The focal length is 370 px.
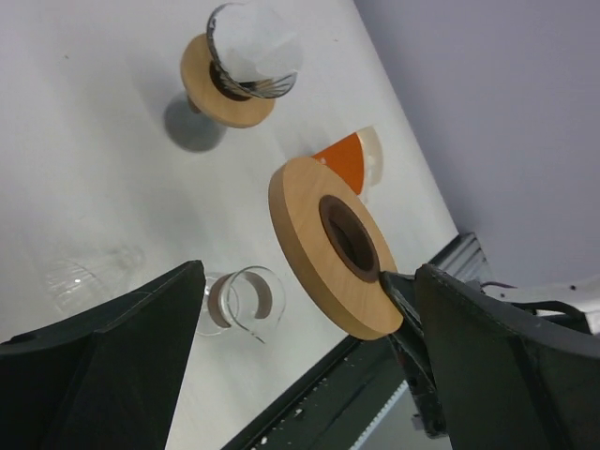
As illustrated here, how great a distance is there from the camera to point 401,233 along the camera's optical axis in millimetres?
782

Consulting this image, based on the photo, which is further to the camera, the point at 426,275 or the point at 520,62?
the point at 520,62

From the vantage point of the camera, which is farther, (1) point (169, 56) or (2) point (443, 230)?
(2) point (443, 230)

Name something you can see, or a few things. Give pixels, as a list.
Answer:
- wooden ring [309, 251]

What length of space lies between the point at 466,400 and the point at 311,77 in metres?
0.72

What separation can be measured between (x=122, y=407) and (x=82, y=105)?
48.7 centimetres

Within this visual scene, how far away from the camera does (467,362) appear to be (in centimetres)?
9.9

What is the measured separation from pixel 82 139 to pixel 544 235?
933mm

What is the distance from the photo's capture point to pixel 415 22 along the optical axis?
84.8cm

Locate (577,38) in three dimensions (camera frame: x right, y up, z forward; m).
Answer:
(0.502, 0.343, 0.667)

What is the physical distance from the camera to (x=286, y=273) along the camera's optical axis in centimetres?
58.6

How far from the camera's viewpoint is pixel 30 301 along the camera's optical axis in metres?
0.39

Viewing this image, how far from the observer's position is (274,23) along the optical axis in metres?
0.39

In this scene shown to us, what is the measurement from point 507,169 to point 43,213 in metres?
0.89

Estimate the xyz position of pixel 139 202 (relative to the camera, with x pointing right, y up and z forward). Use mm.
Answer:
(-216, 31, 476)

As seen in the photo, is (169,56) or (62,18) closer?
(62,18)

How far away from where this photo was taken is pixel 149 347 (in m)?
0.10

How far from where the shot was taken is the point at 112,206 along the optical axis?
45.6 cm
